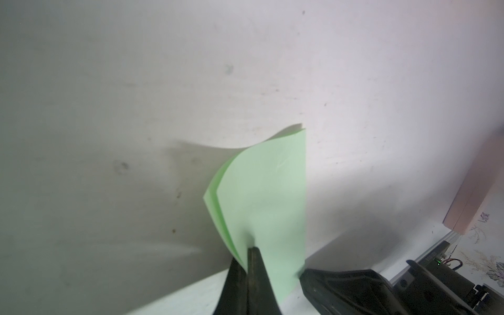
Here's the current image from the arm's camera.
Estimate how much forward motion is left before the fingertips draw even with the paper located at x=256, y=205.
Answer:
About 0.2 in along the axis.
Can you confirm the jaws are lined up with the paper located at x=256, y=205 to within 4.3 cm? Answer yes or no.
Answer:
Yes.
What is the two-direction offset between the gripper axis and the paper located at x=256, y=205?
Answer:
It's 0.1 in right and 1.1 in up in the gripper's frame.
